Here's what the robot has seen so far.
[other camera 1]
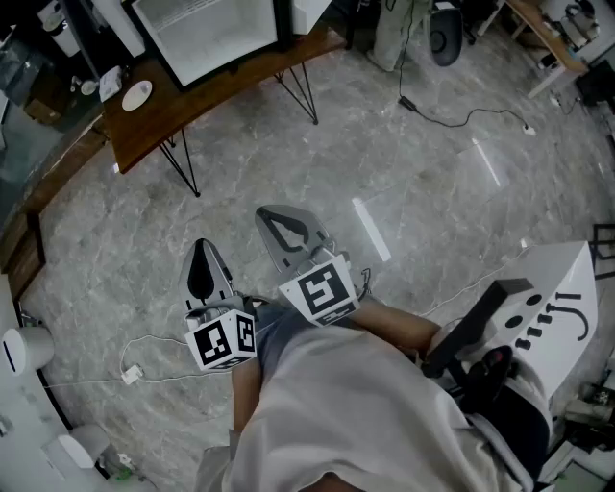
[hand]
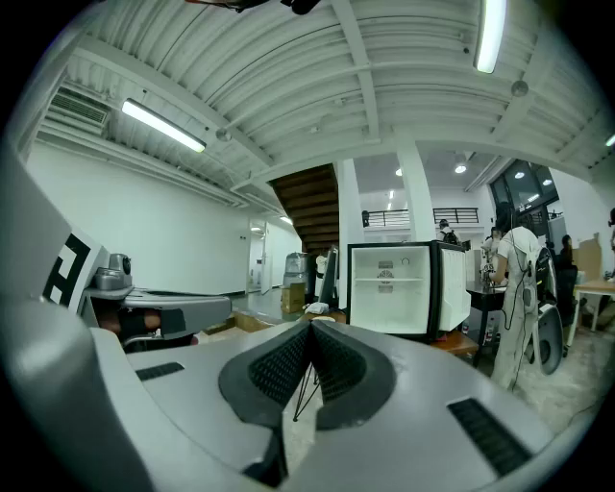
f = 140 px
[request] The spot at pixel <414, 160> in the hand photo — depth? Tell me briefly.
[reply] Roughly 1.54 m.
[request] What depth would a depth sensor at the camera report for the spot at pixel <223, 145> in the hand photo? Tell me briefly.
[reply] About 2.12 m from the camera.
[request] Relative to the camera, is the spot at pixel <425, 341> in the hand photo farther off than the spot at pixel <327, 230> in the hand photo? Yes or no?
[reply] no
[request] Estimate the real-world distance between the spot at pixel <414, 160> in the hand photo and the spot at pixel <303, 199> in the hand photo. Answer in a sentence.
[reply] I get 2.50 m.
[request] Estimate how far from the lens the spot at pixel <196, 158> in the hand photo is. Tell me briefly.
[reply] Close to 2.32 m.
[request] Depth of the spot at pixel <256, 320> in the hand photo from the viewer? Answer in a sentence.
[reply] That's 2.36 m.
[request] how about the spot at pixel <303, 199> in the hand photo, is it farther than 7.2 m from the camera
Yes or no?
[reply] no
